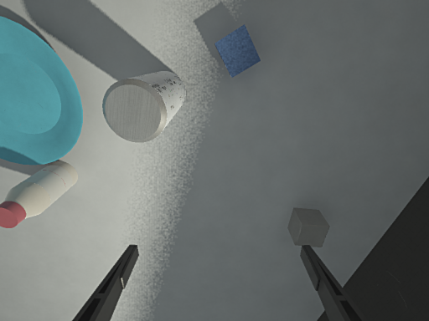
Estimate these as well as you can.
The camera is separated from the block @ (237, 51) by 9.9 inches.
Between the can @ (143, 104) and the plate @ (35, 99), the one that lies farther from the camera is the plate.
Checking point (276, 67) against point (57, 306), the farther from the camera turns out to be point (57, 306).
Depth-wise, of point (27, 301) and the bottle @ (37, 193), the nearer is the bottle @ (37, 193).
